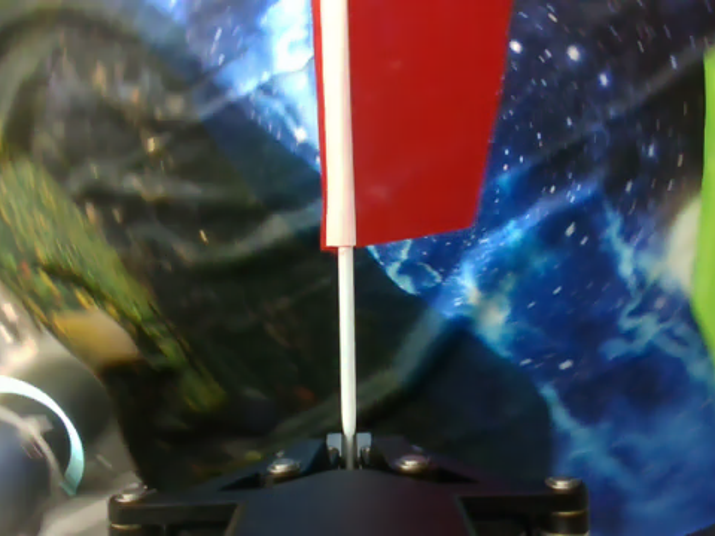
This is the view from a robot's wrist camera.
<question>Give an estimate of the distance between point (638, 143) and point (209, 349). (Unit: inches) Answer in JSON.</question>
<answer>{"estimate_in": 18.6}</answer>
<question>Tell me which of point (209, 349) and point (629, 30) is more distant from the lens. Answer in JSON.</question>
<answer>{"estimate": "point (209, 349)"}</answer>
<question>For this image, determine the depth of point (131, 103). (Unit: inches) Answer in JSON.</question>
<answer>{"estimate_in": 25.7}</answer>
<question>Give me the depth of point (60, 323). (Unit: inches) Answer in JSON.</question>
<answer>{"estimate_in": 26.2}</answer>
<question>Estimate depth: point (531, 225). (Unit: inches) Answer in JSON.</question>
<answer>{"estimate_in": 26.0}</answer>
